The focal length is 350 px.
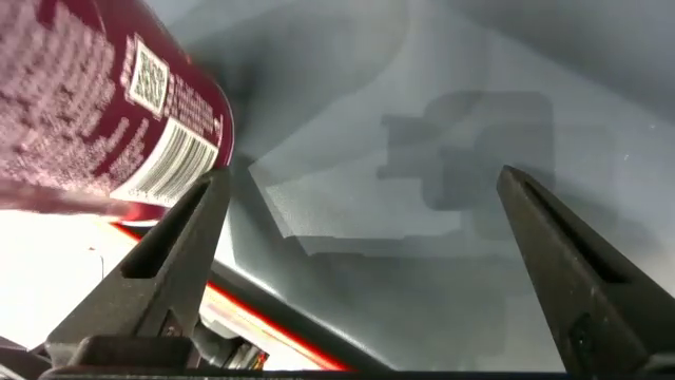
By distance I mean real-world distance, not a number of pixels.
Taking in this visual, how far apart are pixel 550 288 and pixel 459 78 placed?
0.285 ft

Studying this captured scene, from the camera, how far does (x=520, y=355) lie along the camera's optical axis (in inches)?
5.25

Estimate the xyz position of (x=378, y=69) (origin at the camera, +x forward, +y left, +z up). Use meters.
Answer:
(0.142, -0.017, 0.050)

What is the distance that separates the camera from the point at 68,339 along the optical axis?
0.06 meters

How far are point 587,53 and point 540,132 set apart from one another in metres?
0.04

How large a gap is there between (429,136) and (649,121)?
0.290 feet

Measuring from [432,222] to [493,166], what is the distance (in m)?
0.03

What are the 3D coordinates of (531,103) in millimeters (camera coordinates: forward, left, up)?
(139, -78, 35)

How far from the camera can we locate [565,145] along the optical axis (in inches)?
5.39

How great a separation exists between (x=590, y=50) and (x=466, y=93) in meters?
0.06

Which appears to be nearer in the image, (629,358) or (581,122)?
(629,358)

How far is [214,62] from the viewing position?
0.15m

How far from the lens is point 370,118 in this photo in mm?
140

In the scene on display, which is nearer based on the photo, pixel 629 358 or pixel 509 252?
pixel 629 358

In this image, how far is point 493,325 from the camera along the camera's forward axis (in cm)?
13.3

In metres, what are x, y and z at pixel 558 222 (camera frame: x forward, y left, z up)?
(0.097, -0.062, -0.009)

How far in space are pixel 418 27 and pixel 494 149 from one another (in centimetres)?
5.9

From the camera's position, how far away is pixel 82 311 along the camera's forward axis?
68mm

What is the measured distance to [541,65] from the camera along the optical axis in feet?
0.46

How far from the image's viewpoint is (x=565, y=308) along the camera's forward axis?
0.09m

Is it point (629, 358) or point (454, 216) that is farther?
point (454, 216)
